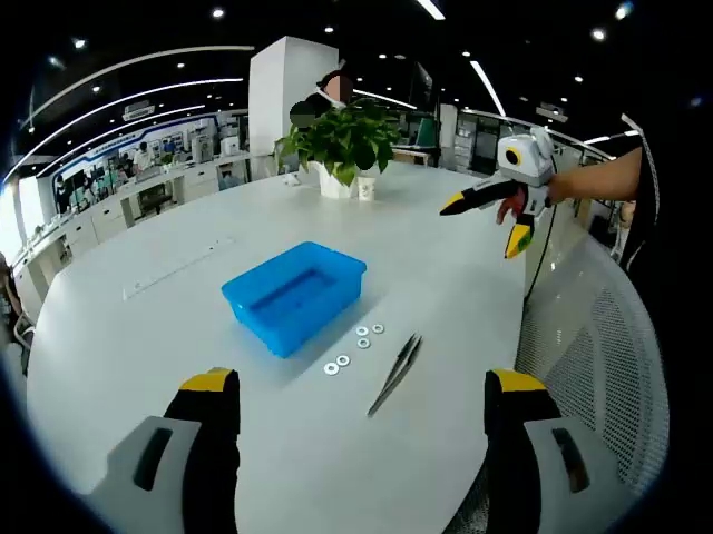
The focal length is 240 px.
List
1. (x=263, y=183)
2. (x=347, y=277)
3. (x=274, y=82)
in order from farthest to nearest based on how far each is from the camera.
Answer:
(x=274, y=82), (x=263, y=183), (x=347, y=277)

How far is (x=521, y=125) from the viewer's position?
372.7cm

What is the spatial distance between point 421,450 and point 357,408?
0.075 meters

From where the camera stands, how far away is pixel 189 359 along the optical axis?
218 mm

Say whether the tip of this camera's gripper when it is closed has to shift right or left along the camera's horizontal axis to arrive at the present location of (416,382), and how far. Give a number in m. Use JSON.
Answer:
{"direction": "right", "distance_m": 0.055}

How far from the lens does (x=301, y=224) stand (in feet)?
1.866

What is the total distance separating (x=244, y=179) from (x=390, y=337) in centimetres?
421.3

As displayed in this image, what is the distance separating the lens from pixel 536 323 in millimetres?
298

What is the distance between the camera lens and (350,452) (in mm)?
160

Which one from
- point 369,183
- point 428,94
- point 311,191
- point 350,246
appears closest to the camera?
point 350,246

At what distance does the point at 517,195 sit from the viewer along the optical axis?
0.265 m

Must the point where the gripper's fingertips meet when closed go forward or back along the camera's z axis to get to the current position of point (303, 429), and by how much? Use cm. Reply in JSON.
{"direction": "forward", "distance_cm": 5.9}

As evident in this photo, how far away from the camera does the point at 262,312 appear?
30.0 cm

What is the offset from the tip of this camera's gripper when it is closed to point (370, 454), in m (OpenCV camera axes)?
(0.005, 0.104, 0.042)

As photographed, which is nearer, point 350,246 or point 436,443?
point 436,443

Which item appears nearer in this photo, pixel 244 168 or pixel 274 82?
pixel 274 82

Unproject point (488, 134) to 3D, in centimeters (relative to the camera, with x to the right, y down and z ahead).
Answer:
(301.9, -318.1, 430.6)

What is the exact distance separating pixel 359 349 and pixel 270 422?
0.131 m

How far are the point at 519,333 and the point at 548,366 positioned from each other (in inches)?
3.04

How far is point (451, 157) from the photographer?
3269 mm

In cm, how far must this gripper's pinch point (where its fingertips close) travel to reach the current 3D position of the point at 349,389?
12.2

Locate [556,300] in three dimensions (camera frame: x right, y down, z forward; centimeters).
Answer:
(31.0, 5.2, 27.5)

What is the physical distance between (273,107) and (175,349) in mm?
3563

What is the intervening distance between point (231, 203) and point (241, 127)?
518.3 centimetres

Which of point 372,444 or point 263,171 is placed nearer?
point 372,444

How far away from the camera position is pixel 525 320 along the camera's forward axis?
32.9 centimetres

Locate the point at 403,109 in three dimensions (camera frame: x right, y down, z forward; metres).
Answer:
(1.094, -4.051, 4.943)
